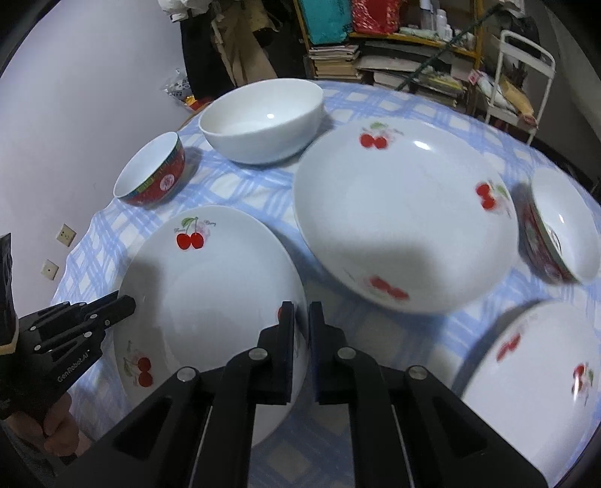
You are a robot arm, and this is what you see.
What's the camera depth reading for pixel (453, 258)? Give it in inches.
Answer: Estimated at 5.8 in.
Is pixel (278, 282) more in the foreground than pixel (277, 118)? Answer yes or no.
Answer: yes
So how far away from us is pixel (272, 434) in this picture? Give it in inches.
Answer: I'd estimate 4.7 in.
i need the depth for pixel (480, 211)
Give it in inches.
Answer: The camera is 6.1 in from pixel (480, 211).
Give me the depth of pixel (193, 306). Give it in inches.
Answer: The depth is 6.9 in.
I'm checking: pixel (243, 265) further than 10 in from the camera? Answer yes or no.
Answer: no
